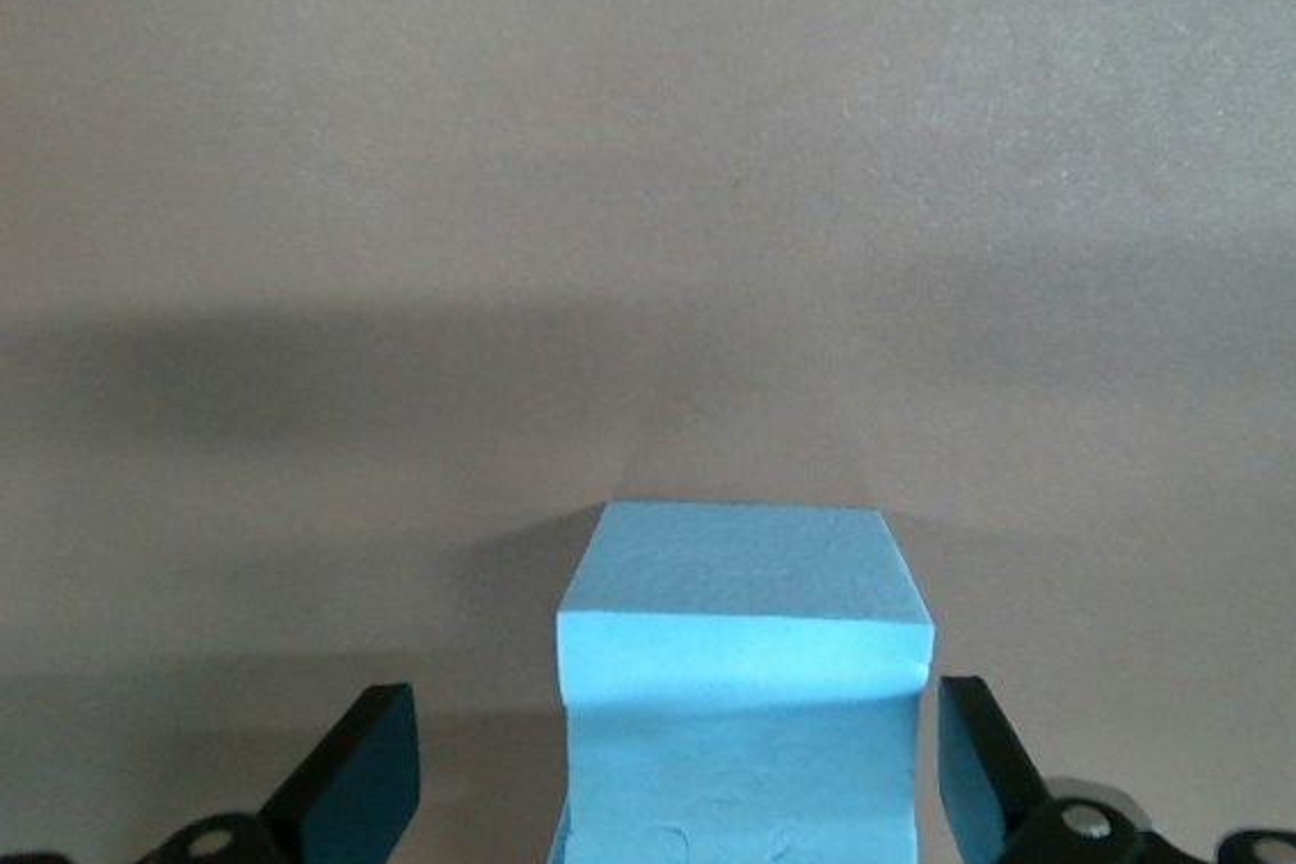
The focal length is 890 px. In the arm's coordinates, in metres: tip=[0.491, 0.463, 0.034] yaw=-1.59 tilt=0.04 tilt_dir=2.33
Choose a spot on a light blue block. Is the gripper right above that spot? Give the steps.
Light blue block: pixel (744, 645)
Going straight down, the gripper lands at: (678, 695)
Gap right in the picture ~ 0.013 m
Gap up in the picture ~ 0.020 m
Picture right, in the arm's axes = (cos(yaw), sin(yaw)) = (cos(-1.59), sin(-1.59)) = (-0.019, -1.000)
Picture up, in the arm's axes = (-sin(yaw), cos(yaw)) = (1.000, -0.019)
Move = gap right * picture right + gap up * picture up = 0.013 * (-0.019, -1.000) + 0.020 * (1.000, -0.019) = (0.020, -0.013) m
New position = tip + move = (0.491, 0.463) + (0.020, -0.013) = (0.511, 0.450) m
Distance to move = sqrt(0.020**2 + (-0.013)**2) = 0.024 m
Lined up (within 0.02 m)? 0.024 >= 0.02, so no
